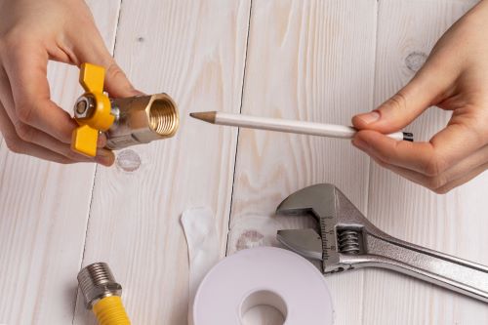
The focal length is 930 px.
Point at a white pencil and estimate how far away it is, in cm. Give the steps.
Position in the image: (287, 125)
Endpoints: (191, 115), (412, 139)
Span in pixels = √((412 - 191)² + (139 - 115)²) = 222 px
Real span ≈ 16.0 cm
Depth = focal length · real span / span in pixels = 930 · 16.0 / 222 = 67.0 cm
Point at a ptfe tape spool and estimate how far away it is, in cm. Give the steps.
Position in the image: (263, 289)
Endpoints: (197, 291), (327, 288)
Span in pixels = √((327 - 197)² + (291 - 288)²) = 130 px
Real span ≈ 10.2 cm
Depth = focal length · real span / span in pixels = 930 · 10.2 / 130 = 73.0 cm
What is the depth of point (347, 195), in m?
0.794
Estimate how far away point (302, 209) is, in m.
0.772
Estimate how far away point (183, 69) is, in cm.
84.2
